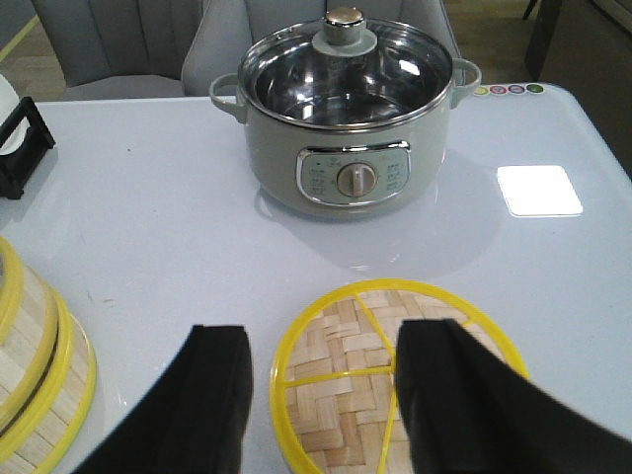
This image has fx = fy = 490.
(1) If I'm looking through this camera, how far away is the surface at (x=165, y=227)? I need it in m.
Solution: around 0.586 metres
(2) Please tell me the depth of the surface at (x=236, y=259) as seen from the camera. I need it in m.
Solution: around 0.548 metres
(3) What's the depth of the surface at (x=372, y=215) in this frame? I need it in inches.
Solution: around 23.1 inches
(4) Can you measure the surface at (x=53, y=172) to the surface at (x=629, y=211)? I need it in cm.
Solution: around 73.1 centimetres
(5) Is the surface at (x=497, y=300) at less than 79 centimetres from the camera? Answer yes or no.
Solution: yes
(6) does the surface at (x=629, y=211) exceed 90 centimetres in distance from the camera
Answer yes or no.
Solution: no
